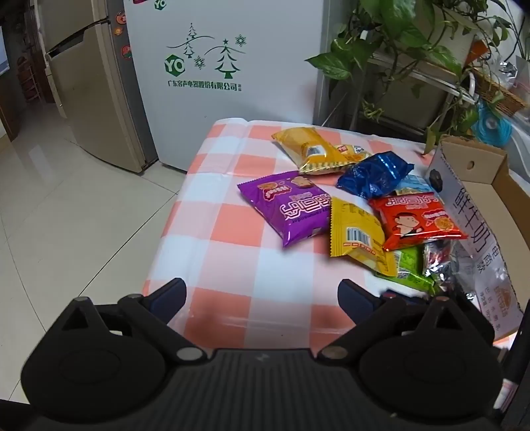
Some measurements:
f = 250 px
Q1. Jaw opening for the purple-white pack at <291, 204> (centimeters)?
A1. 7.4 cm.

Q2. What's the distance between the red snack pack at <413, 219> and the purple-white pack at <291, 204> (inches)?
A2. 5.1 in.

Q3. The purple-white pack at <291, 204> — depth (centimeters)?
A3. 24.7 cm.

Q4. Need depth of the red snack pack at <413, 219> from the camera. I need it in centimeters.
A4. 22.2 cm.

